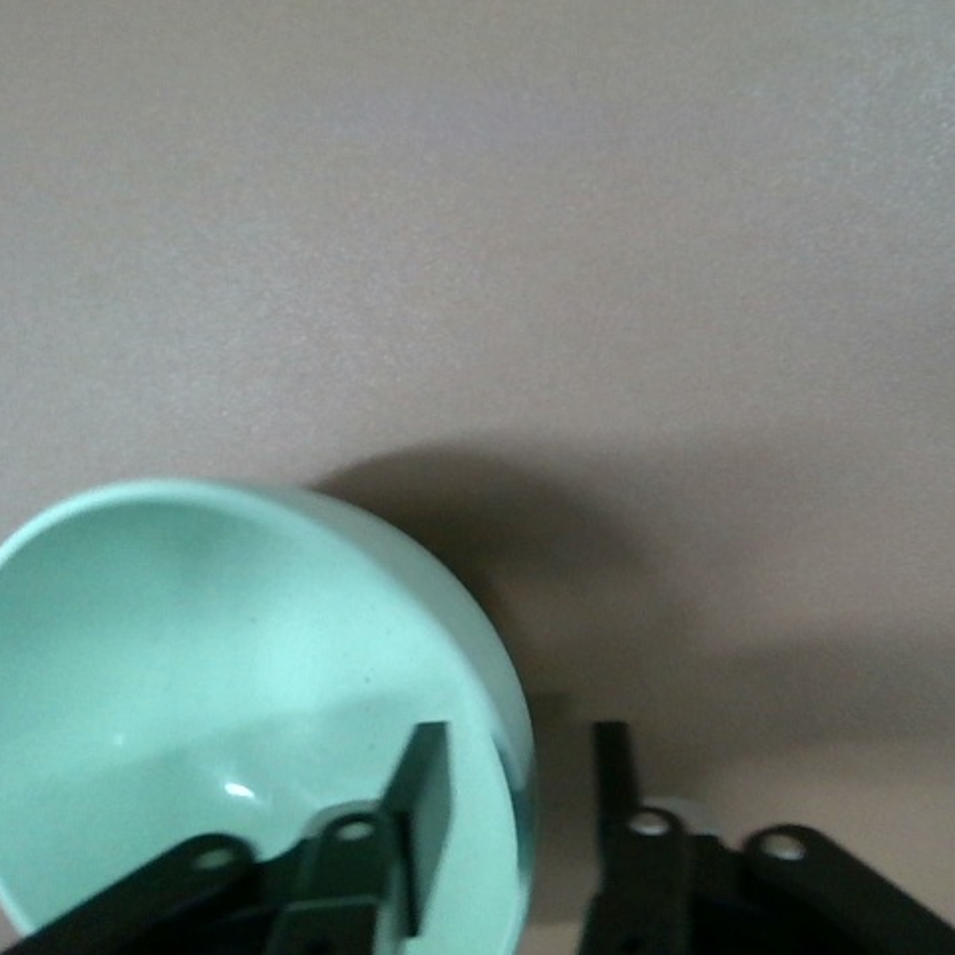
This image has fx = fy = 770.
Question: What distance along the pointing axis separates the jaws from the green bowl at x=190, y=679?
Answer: About 2.1 centimeters

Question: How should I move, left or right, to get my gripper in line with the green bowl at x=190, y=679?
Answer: Left

